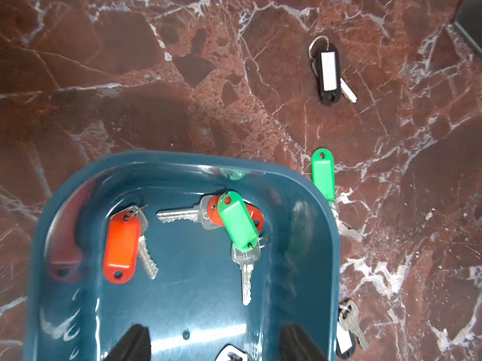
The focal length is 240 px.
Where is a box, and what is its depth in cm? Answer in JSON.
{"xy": [187, 291], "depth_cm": 18.9}
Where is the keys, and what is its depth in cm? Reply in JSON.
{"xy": [122, 247], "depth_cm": 17.4}
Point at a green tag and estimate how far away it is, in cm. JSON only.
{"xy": [237, 220], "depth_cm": 19.1}
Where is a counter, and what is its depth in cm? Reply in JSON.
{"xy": [207, 97], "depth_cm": 19.3}
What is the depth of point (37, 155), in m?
0.166
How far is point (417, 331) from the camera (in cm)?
25.1
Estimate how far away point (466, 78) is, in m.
0.259
